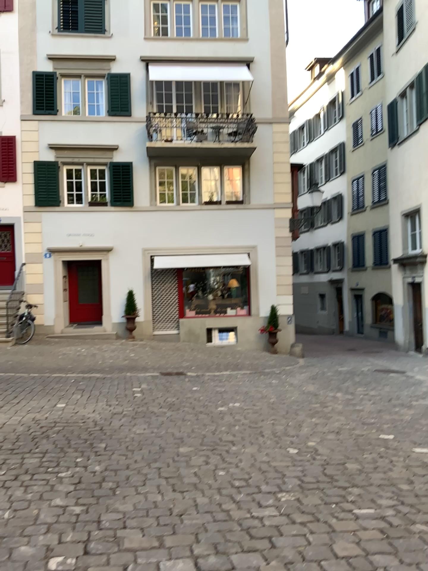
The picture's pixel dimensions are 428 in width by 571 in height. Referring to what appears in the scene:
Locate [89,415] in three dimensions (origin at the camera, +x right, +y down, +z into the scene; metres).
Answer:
(-1.30, 1.42, 4.99)

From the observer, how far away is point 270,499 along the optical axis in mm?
2984

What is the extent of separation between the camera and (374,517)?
276 cm

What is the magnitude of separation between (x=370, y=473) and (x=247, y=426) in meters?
1.42

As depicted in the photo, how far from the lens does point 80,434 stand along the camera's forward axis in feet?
14.1

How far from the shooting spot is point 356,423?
4652 mm

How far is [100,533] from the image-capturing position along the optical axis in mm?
2559

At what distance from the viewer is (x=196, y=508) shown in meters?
2.86

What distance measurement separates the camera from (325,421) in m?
4.74

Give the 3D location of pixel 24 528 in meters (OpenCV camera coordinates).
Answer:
(-1.03, 1.37, 2.60)

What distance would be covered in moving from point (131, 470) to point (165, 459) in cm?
32

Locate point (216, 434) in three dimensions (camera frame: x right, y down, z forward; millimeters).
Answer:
(29, 1422, 4340)

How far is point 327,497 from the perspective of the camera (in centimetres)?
302

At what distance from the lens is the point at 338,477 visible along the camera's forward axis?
3355mm
